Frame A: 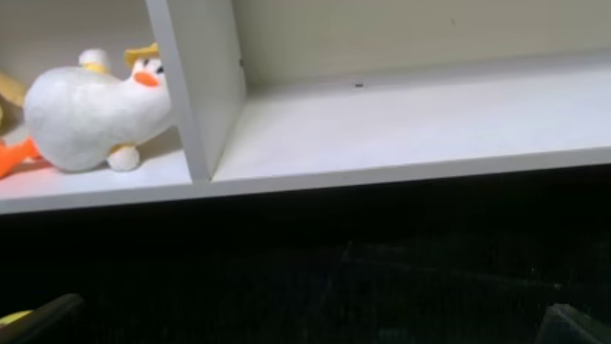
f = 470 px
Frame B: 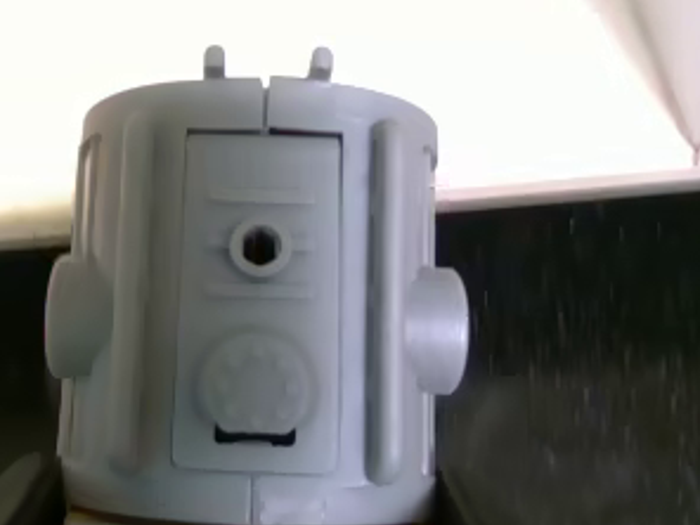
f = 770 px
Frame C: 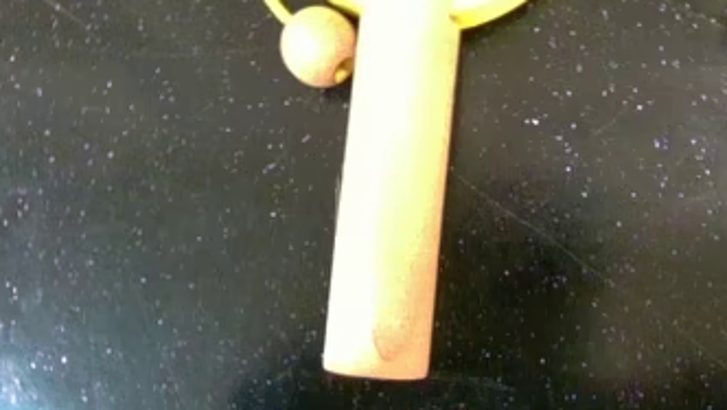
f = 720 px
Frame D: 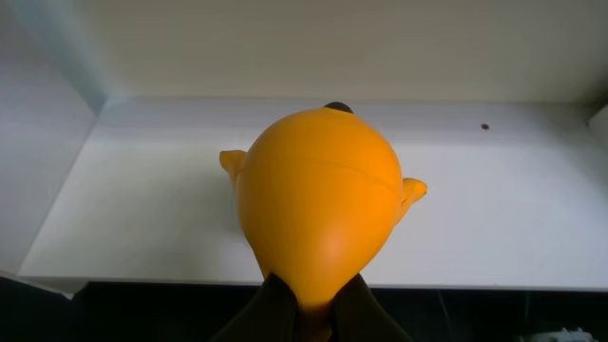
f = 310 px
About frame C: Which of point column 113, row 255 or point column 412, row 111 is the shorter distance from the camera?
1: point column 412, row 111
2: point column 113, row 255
1: point column 412, row 111
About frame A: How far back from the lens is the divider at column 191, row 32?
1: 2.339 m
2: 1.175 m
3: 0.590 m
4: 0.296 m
4: 0.296 m
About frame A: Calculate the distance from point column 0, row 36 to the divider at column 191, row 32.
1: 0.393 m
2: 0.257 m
2: 0.257 m
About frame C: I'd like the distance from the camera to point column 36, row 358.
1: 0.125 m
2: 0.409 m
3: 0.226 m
1: 0.125 m
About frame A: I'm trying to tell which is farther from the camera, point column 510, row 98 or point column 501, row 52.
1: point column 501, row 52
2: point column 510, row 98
1: point column 501, row 52
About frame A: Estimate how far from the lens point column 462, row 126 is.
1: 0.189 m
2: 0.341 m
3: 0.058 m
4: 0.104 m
2: 0.341 m
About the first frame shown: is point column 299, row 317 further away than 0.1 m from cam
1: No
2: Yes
2: Yes
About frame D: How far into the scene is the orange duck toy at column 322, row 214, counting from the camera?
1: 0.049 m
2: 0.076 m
2: 0.076 m
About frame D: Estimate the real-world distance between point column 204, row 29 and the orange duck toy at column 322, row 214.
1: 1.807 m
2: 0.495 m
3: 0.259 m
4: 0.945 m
3: 0.259 m
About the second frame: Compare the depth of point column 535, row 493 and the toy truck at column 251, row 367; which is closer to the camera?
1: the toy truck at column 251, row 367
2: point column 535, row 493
1: the toy truck at column 251, row 367
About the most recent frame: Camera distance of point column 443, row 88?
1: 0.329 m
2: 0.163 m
1: 0.329 m
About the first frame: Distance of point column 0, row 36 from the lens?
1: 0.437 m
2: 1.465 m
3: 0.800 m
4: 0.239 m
1: 0.437 m
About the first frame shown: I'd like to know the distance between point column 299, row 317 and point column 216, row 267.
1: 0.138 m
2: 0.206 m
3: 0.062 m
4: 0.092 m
4: 0.092 m
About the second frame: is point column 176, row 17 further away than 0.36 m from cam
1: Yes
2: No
2: No
